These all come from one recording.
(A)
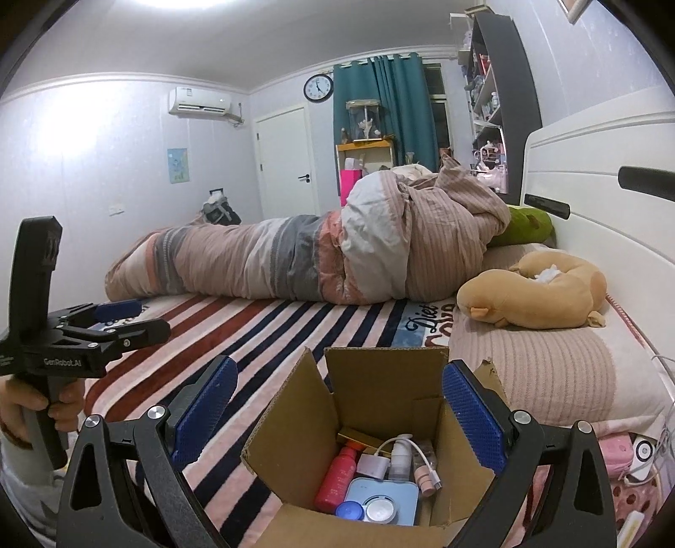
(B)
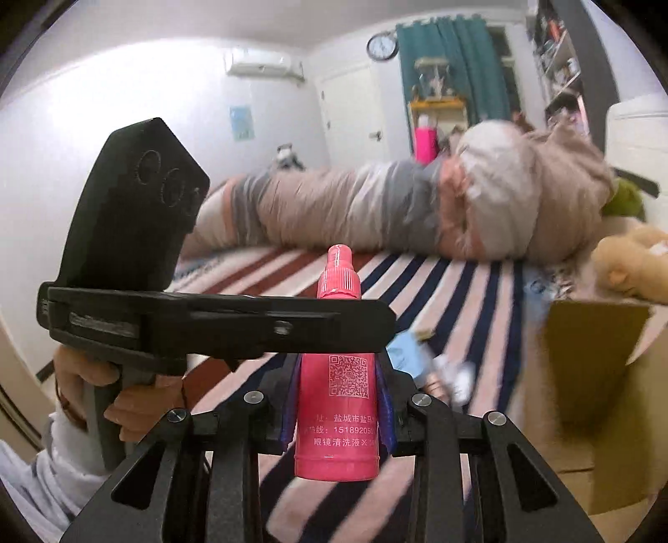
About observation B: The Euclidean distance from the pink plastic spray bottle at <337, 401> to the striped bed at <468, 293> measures 488 millimeters.
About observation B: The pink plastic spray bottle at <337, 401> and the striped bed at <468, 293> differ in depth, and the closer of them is the pink plastic spray bottle.
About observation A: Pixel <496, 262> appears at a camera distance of 616 millimeters.
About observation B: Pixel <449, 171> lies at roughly 550 millimeters from the camera.
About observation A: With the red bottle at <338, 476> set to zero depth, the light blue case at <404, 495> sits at -35 millimeters.
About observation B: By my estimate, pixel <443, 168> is 568 millimeters from the camera.
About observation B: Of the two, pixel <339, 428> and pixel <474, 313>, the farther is pixel <474, 313>.
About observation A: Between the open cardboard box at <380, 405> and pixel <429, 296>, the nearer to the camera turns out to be the open cardboard box at <380, 405>.
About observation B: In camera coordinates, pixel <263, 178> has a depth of 803 millimeters.
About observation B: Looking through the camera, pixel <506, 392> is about 262 millimeters away.
